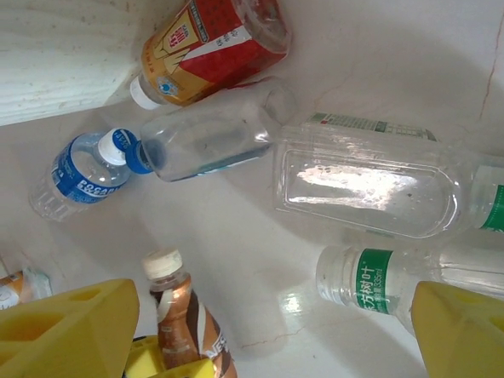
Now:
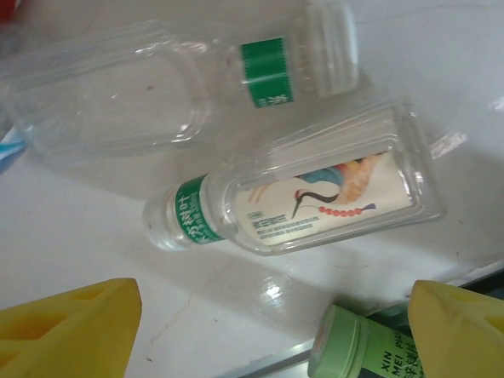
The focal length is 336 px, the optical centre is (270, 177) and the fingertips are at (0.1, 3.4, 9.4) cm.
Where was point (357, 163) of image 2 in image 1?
out of view
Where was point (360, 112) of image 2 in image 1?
out of view
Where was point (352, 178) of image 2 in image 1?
out of view
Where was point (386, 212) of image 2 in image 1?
out of view
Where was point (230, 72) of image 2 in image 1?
[475, 199]
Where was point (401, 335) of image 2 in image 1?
out of view
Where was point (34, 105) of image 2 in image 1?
[299, 169]
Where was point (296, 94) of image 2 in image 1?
out of view
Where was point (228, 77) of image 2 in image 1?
[472, 202]
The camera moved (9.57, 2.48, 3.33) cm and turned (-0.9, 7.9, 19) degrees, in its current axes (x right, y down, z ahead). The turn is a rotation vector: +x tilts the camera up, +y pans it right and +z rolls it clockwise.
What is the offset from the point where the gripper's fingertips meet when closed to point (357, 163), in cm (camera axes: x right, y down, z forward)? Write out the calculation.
Same point in image 1: out of view, so can't triangulate
Depth ≈ 13.1 cm
Right of the camera = (x − centre x) × depth / focal length = (357 − 270) × 13.1 / 336 = 3.4 cm
Down from the camera = (y − centre y) × depth / focal length = (163 − 177) × 13.1 / 336 = -0.5 cm
Offset = (right, down, depth) − fingertips = (3.4, -0.5, 13.1) − (0.1, 3.4, 9.4) = (3.3, -3.9, 3.7) cm
Between the fingers? no
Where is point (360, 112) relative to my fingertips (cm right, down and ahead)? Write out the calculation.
Same point in image 1: out of view, so can't triangulate
Depth ≈ 13.7 cm
Right of the camera = (x − centre x) × depth / focal length = (360 − 270) × 13.7 / 336 = 3.7 cm
Down from the camera = (y − centre y) × depth / focal length = (112 − 177) × 13.7 / 336 = -2.7 cm
Offset = (right, down, depth) − fingertips = (3.7, -2.7, 13.7) − (0.1, 3.4, 9.4) = (3.6, -6.1, 4.3) cm
Between the fingers? no
